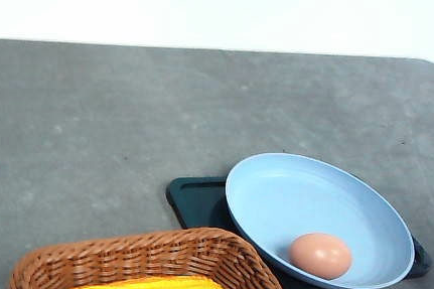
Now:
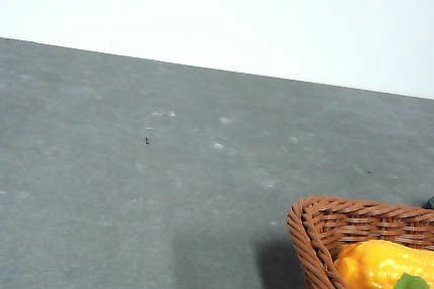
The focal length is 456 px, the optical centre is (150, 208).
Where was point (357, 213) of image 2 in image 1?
[79, 256]
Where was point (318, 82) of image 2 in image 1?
[90, 41]
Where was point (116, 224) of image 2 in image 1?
out of view
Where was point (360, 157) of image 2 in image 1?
[120, 140]
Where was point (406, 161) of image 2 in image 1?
[160, 136]
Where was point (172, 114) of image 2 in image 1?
out of view
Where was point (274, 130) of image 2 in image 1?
[39, 120]
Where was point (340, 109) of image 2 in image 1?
[109, 77]
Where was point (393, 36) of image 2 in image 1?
out of view
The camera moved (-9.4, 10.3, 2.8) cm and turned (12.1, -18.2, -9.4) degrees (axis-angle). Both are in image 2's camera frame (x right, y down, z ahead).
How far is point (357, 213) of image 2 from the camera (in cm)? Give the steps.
Match in image 1: (79, 256)
Lens distortion: small
With the camera's turn undone = (79, 256) rotated by (-12.1, 18.2, 9.4) degrees = (210, 357)
Shift in x = 210 - 357 = -147 px
Pixels from centre = 210 - 150 = 60 px
Depth = (focal length · move right - pixels from centre · move ahead) / shift = (456 · (-9.4) - 60 · 2.8) / (-147) = (-4286.4 - 168) / (-147) = -4454.4 / (-147) = 30.3 cm
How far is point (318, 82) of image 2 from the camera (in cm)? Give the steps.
Match in image 1: (90, 41)
Lens distortion: small
With the camera's turn undone = (90, 41) rotated by (-12.1, 18.2, 9.4) degrees = (255, 147)
Shift in y = 147 - 82 = 65 px
Pixels from centre = 147 - 208 = -61 px
Depth = (focal length · move down - pixels from centre · move ahead) / shift = (456 · 10.3 - (-61) · 2.8) / 65 = (4696.8 - (-170.8)) / 65 = 4867.6 / 65 = 74.9 cm
